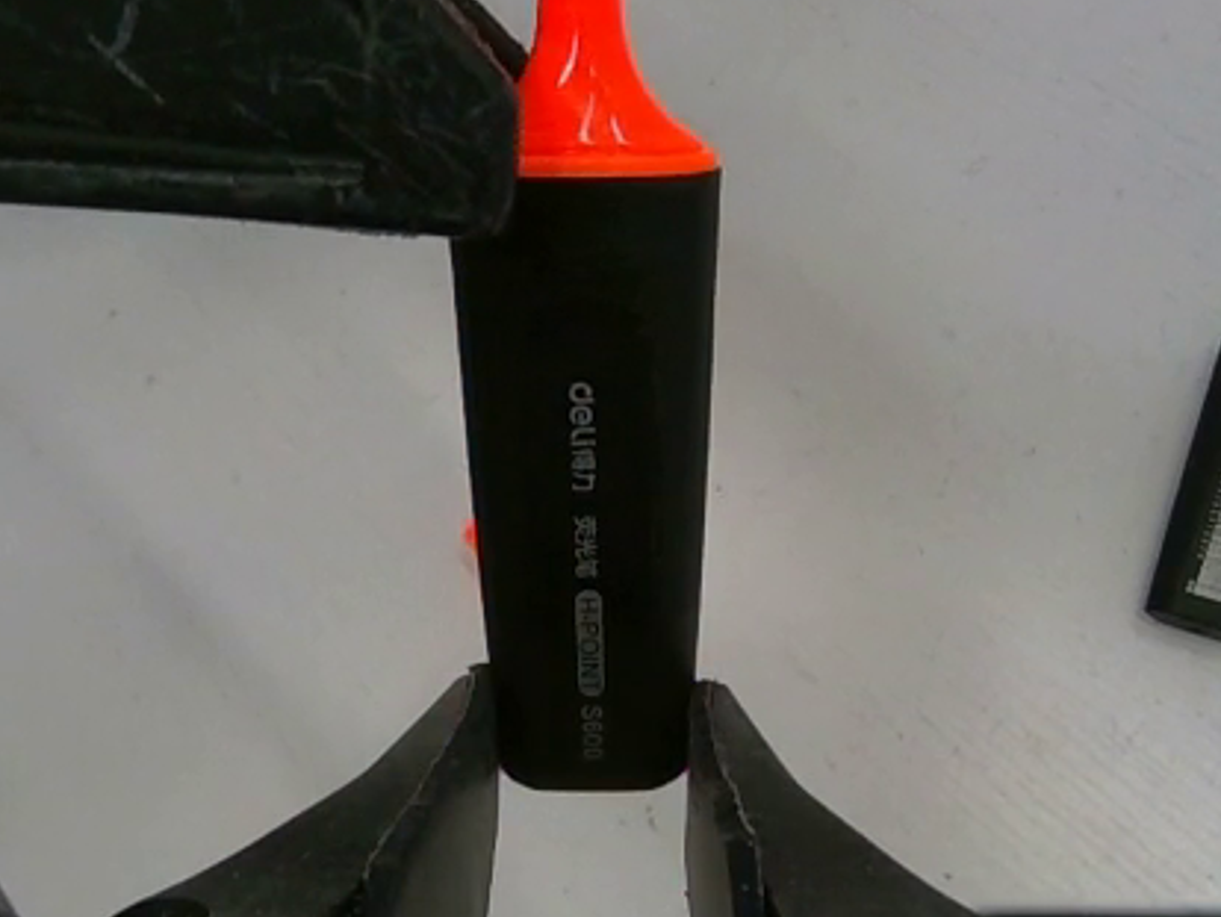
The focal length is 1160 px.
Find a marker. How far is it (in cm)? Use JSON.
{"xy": [588, 299], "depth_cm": 11.3}
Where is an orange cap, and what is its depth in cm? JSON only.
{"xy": [594, 122], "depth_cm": 10.7}
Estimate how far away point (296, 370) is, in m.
0.371
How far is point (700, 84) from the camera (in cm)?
36.3
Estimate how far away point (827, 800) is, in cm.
28.7
